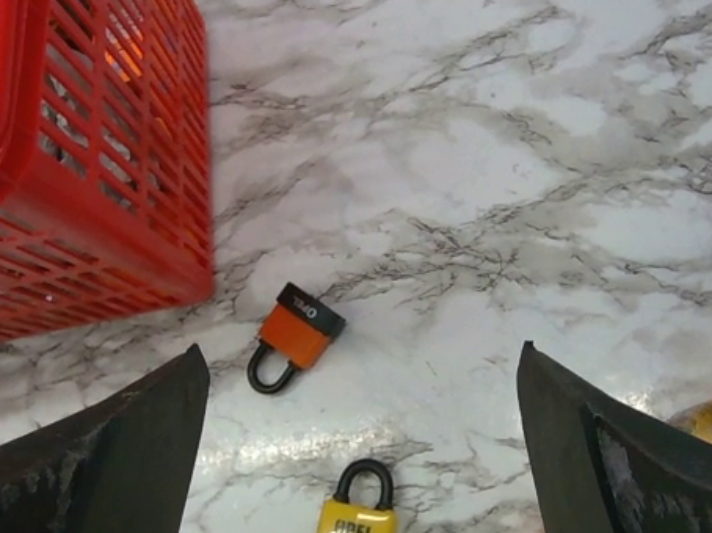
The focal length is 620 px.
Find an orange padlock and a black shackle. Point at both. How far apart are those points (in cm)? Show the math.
Orange padlock: at (303, 326), depth ≈ 40.0 cm
Black shackle: at (361, 467), depth ≈ 37.1 cm
Offset in the image plane ≈ 9.2 cm
Depth offset = 40.0 - 37.1 = 2.9 cm
Distance = √(offset in the image plane² + depth offset²) = √(9.2² + 2.9²) = 9.6 cm
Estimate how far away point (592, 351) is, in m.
0.377
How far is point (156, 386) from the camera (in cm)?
11.8
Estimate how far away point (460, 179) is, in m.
0.434
